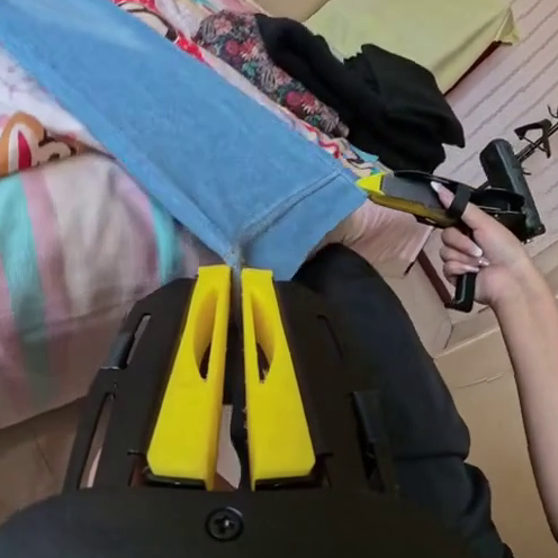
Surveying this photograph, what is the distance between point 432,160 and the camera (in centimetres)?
74.1

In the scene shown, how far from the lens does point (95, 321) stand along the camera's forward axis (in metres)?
0.206

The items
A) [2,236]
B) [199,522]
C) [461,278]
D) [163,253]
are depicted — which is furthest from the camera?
[461,278]

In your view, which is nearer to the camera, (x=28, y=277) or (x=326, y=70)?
(x=28, y=277)

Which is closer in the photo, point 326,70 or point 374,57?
point 326,70

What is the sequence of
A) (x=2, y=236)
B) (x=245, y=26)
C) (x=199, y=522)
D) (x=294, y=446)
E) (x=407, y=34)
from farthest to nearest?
(x=407, y=34), (x=245, y=26), (x=2, y=236), (x=294, y=446), (x=199, y=522)

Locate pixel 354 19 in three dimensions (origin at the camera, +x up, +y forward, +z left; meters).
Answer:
(1.756, 1.726, -0.578)

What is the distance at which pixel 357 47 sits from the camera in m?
1.764

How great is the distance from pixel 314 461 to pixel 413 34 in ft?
7.881

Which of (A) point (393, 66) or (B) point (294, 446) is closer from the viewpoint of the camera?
(B) point (294, 446)

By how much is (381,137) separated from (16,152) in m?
0.708

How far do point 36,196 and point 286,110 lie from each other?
48.8 centimetres

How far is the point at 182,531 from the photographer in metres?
0.043

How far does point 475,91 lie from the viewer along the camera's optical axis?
6.067 ft

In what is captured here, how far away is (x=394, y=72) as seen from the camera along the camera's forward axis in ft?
2.313

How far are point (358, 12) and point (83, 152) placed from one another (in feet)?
7.910

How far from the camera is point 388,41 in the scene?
1681 millimetres

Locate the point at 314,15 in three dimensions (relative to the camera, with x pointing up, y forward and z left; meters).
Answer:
(1.892, 1.830, -0.318)

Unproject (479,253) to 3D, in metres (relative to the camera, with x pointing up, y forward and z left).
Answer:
(0.023, 0.273, -0.193)

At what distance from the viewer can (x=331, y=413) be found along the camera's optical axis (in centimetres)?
7.4

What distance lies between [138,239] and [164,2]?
701 millimetres

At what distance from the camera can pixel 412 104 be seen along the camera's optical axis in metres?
0.651

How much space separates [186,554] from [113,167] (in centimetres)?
22.3
